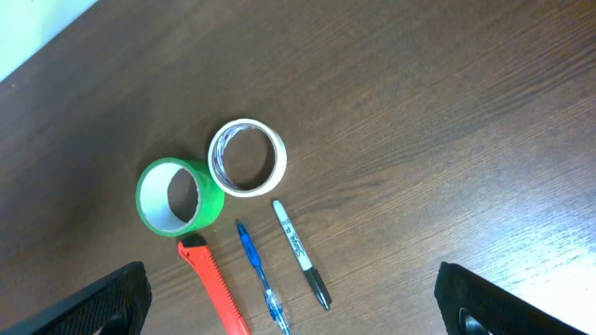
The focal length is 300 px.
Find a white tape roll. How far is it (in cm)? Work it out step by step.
Position in the image: (240, 125)
Opposite edges: (208, 158), (286, 158)
Span in pixels = 286 − 208 = 78 px
True span ≈ 9.3 cm
Distance from the camera = focal length × true span ÷ span in pixels = 300 × 9.3 ÷ 78 = 35.8 cm
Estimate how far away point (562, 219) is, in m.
0.294
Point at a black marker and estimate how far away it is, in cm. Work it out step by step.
Position in the image: (313, 277)
Opposite edges: (273, 201), (329, 308)
Span in pixels = √((329 − 273)² + (308 − 201)²) = 121 px
True span ≈ 13.7 cm
Distance from the camera = focal length × true span ÷ span in pixels = 300 × 13.7 ÷ 121 = 34.0 cm
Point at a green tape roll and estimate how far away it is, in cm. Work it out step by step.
Position in the image: (155, 213)
Opposite edges: (137, 208), (214, 182)
Span in pixels = √((214 − 137)² + (208 − 182)²) = 81 px
True span ≈ 9.3 cm
Distance from the camera = focal length × true span ÷ span in pixels = 300 × 9.3 ÷ 81 = 34.4 cm
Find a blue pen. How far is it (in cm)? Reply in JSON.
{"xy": [274, 305], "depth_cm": 35.4}
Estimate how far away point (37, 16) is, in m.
0.413
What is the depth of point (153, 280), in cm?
39.9
